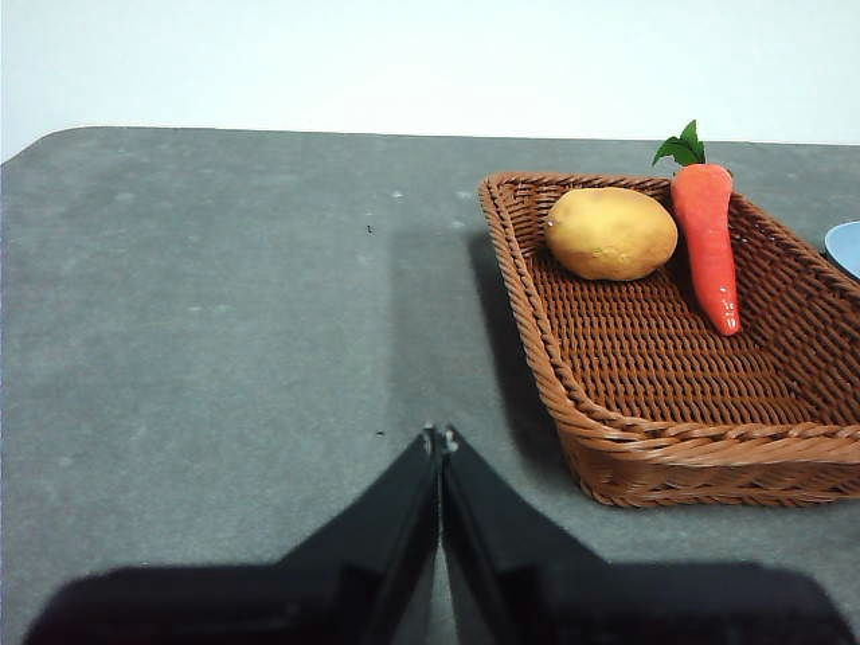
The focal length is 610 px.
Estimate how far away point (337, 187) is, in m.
0.567
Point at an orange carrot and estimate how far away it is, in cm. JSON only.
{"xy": [700, 184], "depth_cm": 42.3}
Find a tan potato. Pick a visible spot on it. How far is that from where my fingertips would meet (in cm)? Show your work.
Where the fingertips would meet: pixel (444, 469), depth ≈ 12.3 cm
Tan potato: pixel (608, 234), depth ≈ 38.8 cm
Forward = object depth - fingertip depth = 38.8 - 12.3 = 26.5 cm
Right of the fingertips ≈ 10.6 cm
Down from the fingertips ≈ -8.6 cm
Straight-line distance = √(forward² + right² + down²) = √(26.5² + 10.6² + (-8.6)²) = 29.8 cm
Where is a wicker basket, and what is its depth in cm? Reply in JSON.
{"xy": [622, 370], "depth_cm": 34.1}
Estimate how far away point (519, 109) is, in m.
0.727
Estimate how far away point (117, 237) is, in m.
0.449
